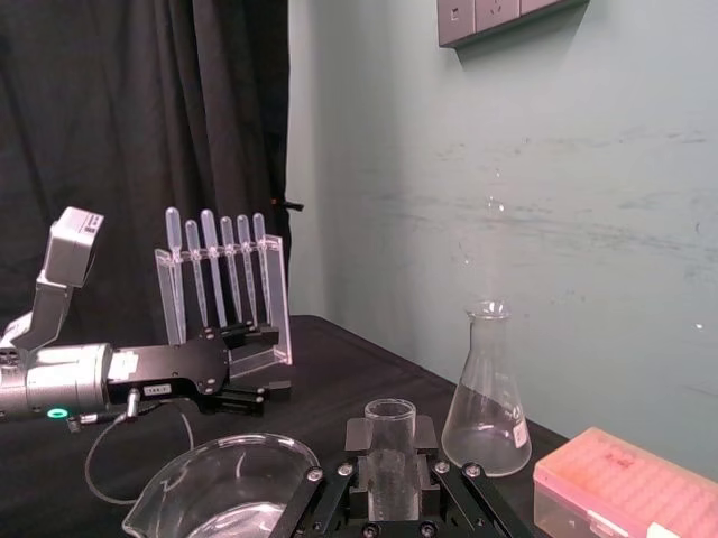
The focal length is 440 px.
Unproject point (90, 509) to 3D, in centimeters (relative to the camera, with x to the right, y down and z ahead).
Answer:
(-24.3, 20.8, 39.0)

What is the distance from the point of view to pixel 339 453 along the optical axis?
1.477 feet

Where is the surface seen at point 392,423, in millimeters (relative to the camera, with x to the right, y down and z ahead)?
(10, 50, 149)

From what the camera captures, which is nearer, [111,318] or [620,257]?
[620,257]

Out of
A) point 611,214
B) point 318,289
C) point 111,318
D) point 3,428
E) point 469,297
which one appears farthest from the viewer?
point 318,289

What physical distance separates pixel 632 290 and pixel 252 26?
102.1cm

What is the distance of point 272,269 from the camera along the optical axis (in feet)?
2.110

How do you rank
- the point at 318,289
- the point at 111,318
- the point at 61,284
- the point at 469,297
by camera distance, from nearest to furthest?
the point at 61,284
the point at 469,297
the point at 111,318
the point at 318,289

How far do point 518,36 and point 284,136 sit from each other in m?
0.696

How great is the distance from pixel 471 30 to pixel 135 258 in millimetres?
946

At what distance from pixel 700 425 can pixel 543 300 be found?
0.904 feet

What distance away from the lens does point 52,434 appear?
1.671ft

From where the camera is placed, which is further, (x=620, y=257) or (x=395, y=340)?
(x=395, y=340)

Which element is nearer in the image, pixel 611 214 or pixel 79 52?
pixel 611 214

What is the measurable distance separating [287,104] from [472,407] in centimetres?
104.5

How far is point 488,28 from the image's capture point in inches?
28.26

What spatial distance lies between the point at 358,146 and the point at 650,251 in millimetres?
738

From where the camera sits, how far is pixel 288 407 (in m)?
0.546

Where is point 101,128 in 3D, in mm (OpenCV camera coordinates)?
(-631, -357, 1054)

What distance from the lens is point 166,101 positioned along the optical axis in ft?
3.250

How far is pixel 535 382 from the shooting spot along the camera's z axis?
0.811 m

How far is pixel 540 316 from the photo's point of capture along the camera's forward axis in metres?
0.778

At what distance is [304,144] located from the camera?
1.374 metres
